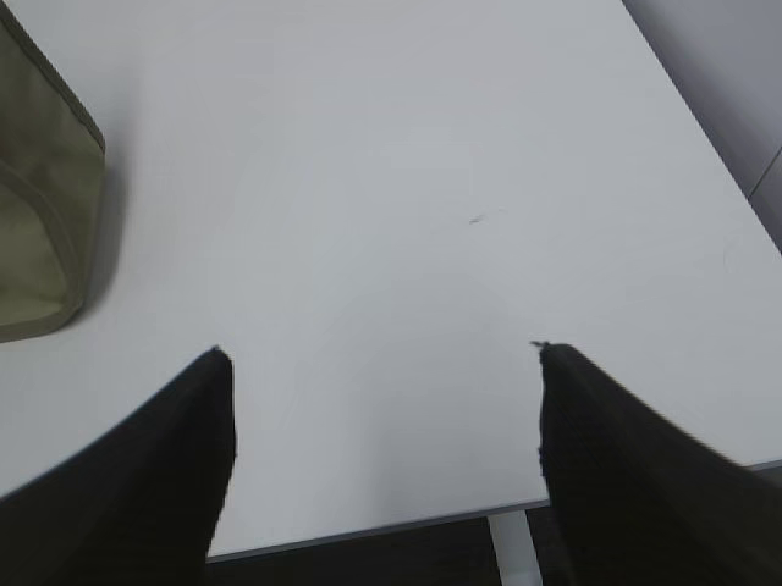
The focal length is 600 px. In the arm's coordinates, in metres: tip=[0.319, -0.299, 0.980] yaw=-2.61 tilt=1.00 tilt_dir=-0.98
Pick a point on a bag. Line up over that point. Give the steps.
Bag: pixel (53, 164)
Spot straight below the gripper: (421, 551)
Gap right in the image ≈ -0.227 m
Gap up in the image ≈ 0.231 m
Image right, in the arm's axes = (cos(yaw), sin(yaw)) = (cos(-2.61), sin(-2.61)) = (-0.862, -0.507)
Image up, in the arm's axes = (-sin(yaw), cos(yaw)) = (0.507, -0.862)
Move = gap right × image right + gap up × image up = -0.227 × (-0.862, -0.507) + 0.231 × (0.507, -0.862) = (0.313, -0.084) m
New position = tip + move = (0.319, -0.299) + (0.313, -0.084) = (0.632, -0.383) m
Distance to move = √(0.313² + (-0.084)²) = 0.324 m
Lined up to begin with (within 0.02 m)? 0.324 ≥ 0.02, so no
